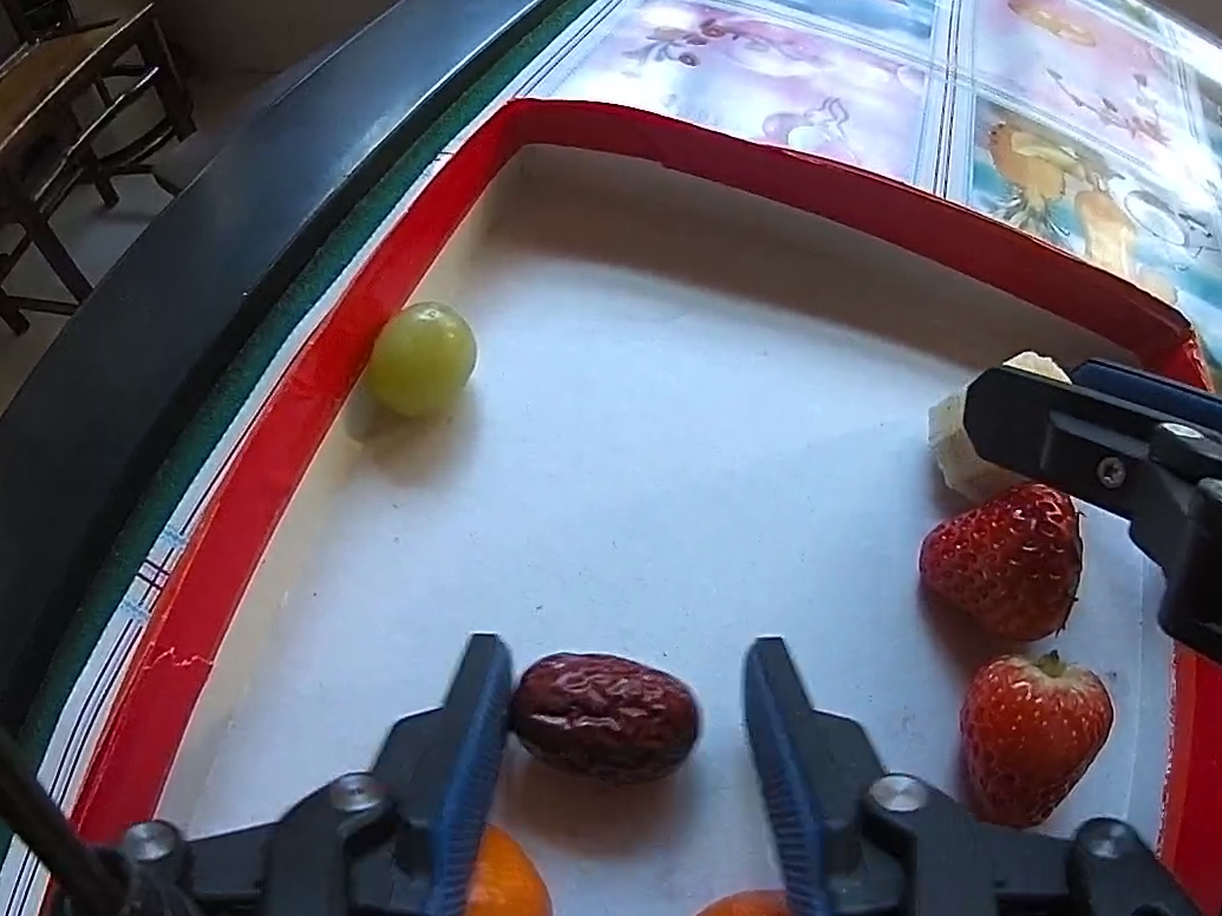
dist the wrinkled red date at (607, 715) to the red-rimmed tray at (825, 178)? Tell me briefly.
That's roughly 13.6 centimetres.
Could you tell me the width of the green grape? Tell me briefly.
The green grape: about 2.2 centimetres.
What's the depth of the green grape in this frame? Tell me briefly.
14.5 centimetres or so.
